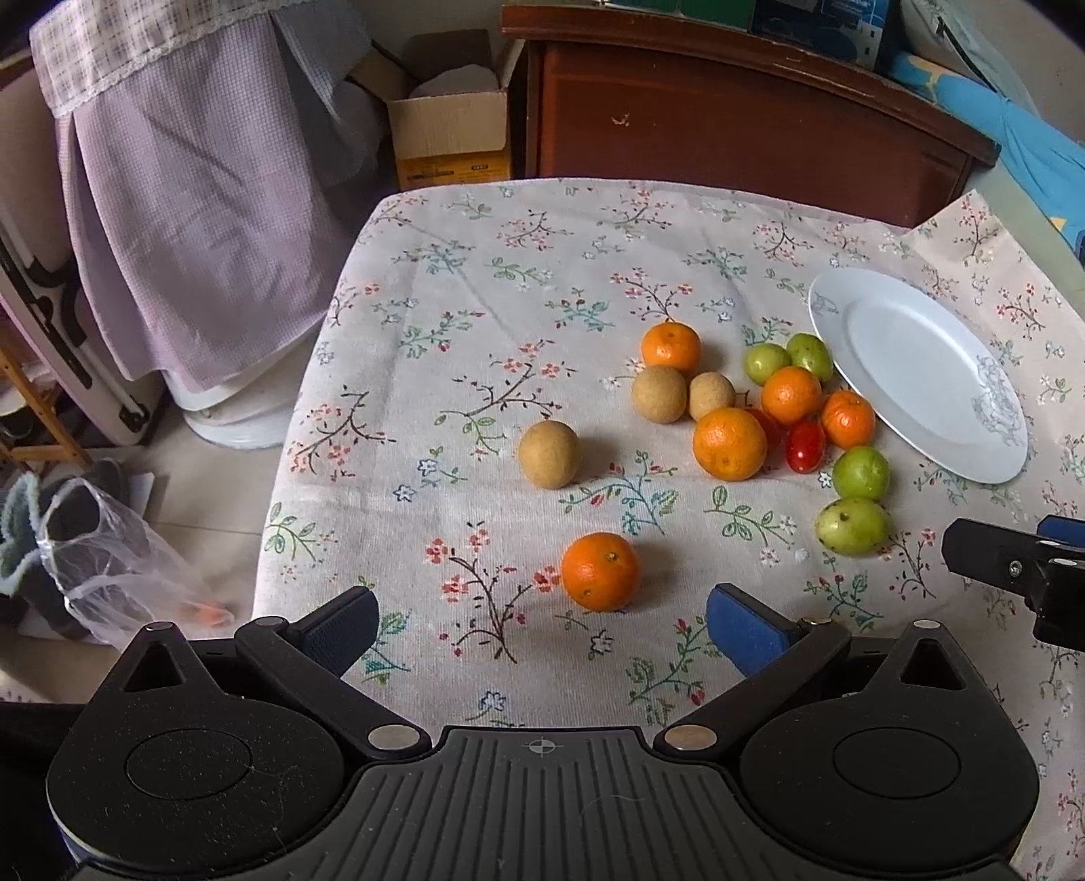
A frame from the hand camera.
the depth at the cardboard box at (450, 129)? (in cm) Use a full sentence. The camera sees the cardboard box at (450, 129) at a depth of 43.3 centimetres.
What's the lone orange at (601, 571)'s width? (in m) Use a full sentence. A gripper closing on the lone orange at (601, 571) needs an opening of about 0.029 metres.
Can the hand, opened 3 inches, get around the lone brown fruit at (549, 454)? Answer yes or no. yes
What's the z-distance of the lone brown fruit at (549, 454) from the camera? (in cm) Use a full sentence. The z-distance from the camera to the lone brown fruit at (549, 454) is 20.7 centimetres.
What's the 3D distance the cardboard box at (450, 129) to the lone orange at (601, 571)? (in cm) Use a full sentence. A string stretched from the cardboard box at (450, 129) to the lone orange at (601, 571) would measure 48.1 centimetres.
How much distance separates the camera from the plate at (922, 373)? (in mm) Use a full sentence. The camera is separated from the plate at (922, 373) by 281 millimetres.
